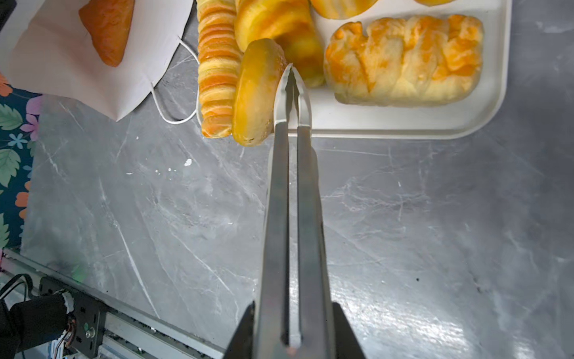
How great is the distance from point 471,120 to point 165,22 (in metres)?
0.410

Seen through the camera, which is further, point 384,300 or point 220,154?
point 220,154

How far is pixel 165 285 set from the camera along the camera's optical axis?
354 mm

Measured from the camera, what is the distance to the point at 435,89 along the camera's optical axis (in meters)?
0.177

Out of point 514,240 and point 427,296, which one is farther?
point 427,296

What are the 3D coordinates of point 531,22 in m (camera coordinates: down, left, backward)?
(-0.108, -0.178, -0.185)

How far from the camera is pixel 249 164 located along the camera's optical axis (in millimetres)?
300

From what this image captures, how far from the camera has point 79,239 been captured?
18.36 inches

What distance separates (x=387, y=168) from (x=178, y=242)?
0.873 ft

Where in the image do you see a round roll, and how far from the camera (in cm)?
[258,93], 18.5 cm

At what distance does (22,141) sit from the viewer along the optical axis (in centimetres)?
62.8

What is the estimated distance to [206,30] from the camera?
294 millimetres

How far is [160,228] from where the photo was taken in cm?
36.6

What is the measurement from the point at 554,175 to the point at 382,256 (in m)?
0.128

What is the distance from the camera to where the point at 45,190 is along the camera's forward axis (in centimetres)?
54.3

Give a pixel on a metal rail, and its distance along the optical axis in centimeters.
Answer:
[148,338], 36.0 centimeters

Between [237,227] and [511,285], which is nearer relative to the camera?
[511,285]

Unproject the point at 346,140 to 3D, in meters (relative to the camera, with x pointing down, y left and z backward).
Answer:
(-0.035, -0.056, -0.247)

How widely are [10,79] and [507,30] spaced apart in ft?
1.566
